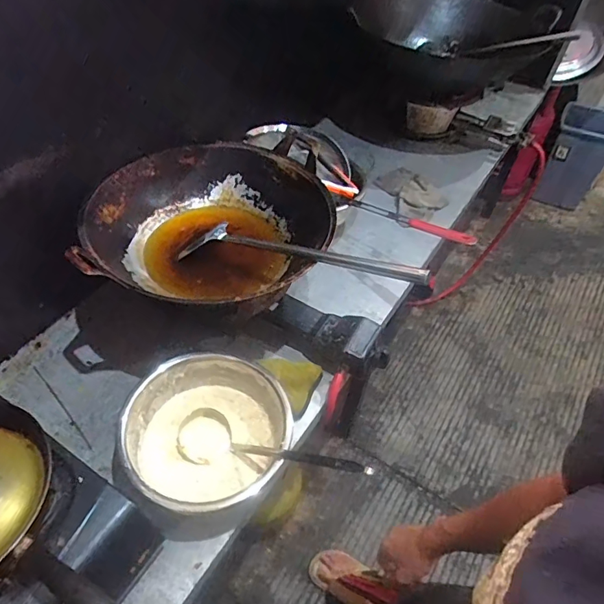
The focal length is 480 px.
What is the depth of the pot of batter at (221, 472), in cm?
80.8
